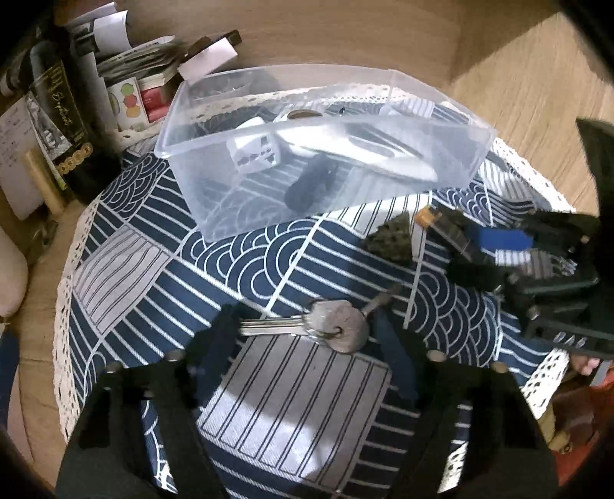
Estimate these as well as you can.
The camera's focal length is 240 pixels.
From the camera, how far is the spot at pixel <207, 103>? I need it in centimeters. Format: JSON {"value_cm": 20.4}
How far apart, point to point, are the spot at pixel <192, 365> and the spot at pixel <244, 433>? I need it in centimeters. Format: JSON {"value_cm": 4.9}
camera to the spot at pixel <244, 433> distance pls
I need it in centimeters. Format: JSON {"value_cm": 8.2}
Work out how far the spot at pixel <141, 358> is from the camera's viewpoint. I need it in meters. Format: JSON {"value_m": 0.094}
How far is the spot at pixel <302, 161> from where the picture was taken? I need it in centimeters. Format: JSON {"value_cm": 11.7}
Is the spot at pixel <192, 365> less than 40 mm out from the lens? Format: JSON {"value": false}
